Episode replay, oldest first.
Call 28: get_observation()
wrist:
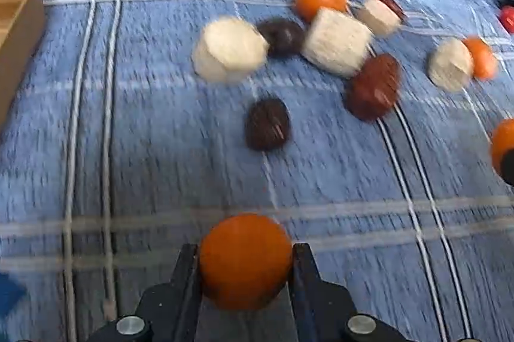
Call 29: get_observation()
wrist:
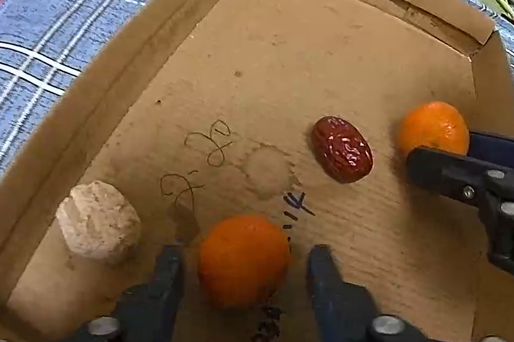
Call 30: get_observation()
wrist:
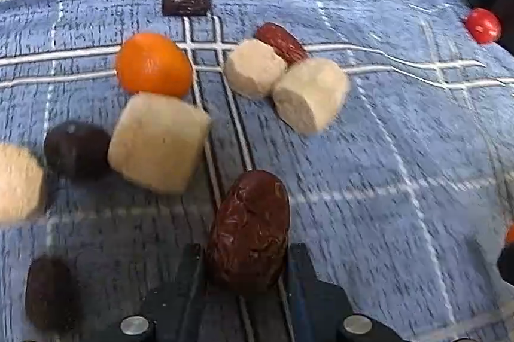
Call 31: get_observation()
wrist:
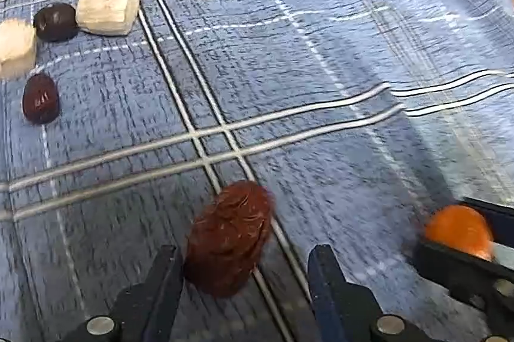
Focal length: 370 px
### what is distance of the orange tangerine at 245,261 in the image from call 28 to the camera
104 millimetres.

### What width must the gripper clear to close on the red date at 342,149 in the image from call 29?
It's about 32 millimetres across.

